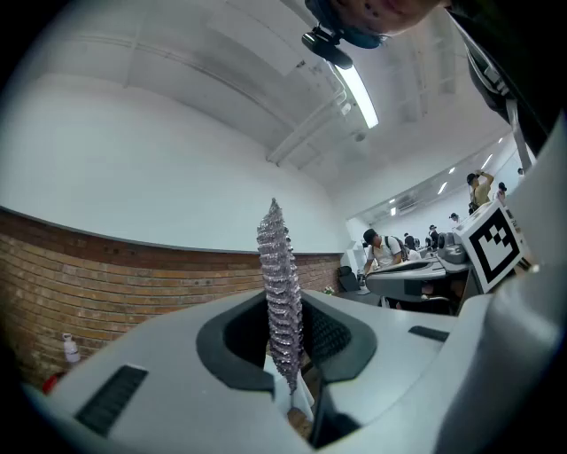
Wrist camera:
### Need the farther of pixel 351,293 and pixel 314,215 from the camera.
Pixel 314,215 is more distant.

### Camera-wise, pixel 244,152 or pixel 324,168, which is closer?
That would be pixel 244,152.

### What distance is pixel 398,189 from the camera at in meters?
The camera is 2.05 m from pixel 398,189.

### From this vantage point, how far off is pixel 342,238 in meters?
Looks like 2.67 m.

### How far off is pixel 392,157 from whoever took this picture in meters?
About 2.13 m.

### Pixel 324,168 is how far from pixel 398,189 in meters?
Just about 1.53 m.

